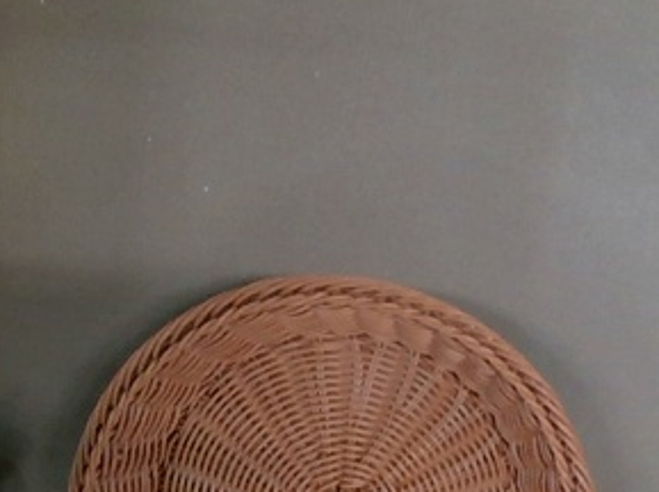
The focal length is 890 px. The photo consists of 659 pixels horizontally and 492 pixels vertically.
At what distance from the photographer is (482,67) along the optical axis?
510 mm

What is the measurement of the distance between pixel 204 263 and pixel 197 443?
106 millimetres

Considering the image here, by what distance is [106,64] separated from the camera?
53.3 centimetres

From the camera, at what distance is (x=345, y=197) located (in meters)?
0.520

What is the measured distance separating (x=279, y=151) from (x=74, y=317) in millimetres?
158

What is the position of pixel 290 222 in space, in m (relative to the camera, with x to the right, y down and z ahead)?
(-0.022, -0.013, 0.524)

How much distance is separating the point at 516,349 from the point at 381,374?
0.266 ft

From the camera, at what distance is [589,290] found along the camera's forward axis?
50.6 cm

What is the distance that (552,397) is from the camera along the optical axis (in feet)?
1.509

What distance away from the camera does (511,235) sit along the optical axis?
510mm

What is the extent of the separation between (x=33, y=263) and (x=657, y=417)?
1.253ft

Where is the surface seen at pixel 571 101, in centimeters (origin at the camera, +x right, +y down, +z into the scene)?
(13.7, -8.1, 50.5)

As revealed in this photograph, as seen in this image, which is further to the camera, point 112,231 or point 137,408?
point 112,231

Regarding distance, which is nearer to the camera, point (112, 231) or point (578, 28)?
point (578, 28)

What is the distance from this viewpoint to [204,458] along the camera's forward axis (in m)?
0.523

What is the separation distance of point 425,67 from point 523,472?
0.238 metres

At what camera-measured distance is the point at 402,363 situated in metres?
0.507

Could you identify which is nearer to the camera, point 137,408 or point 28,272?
point 137,408

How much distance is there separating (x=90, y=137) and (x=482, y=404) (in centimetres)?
27.3

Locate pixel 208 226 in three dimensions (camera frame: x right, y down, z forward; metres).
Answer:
(-0.069, -0.010, 0.530)

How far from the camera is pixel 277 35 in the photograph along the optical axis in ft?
1.713
